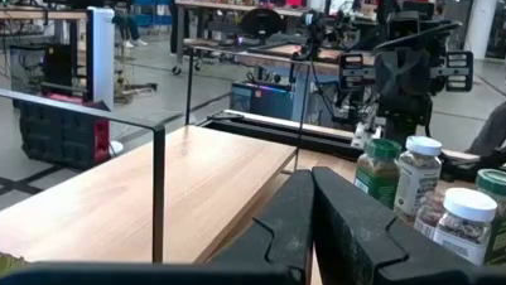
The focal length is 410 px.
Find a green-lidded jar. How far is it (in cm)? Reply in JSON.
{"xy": [377, 168], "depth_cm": 51.4}
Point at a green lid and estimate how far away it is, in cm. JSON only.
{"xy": [497, 182], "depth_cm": 43.6}
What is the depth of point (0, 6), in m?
3.485
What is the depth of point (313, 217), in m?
0.077
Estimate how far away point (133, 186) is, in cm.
46.5
